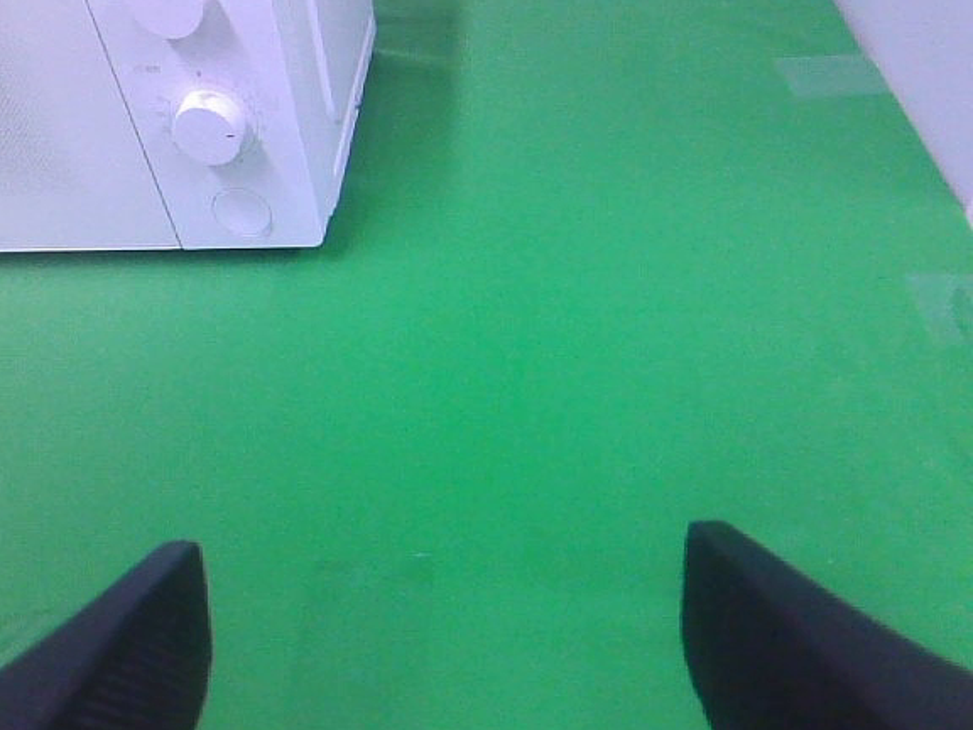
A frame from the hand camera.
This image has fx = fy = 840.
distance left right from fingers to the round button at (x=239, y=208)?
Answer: Left by 10.8 cm.
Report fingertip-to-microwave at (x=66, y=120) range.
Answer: Approximately 43.8 cm.
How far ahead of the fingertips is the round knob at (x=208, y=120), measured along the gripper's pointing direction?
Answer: Approximately 36.5 cm.
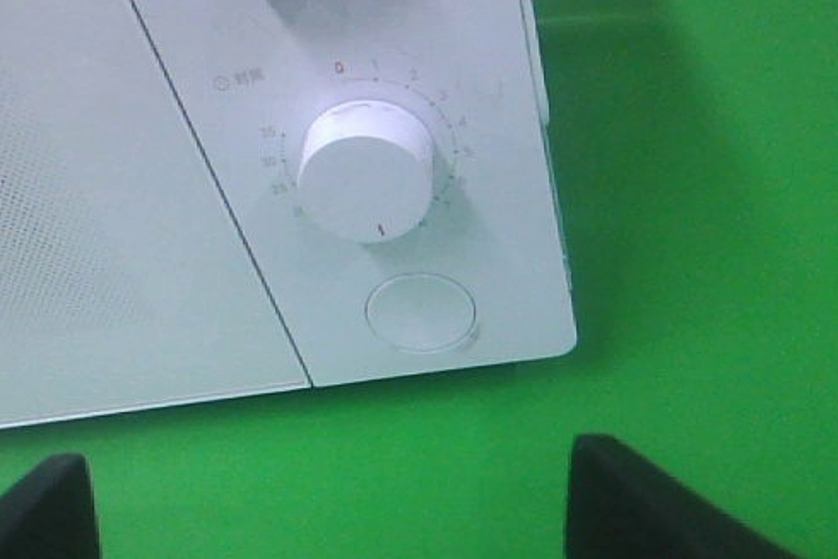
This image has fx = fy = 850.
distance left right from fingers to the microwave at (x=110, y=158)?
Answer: Left by 5.7 cm.
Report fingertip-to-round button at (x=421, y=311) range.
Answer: Approximately 16.2 cm.
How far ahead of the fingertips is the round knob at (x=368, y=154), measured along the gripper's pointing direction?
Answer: Approximately 11.7 cm.
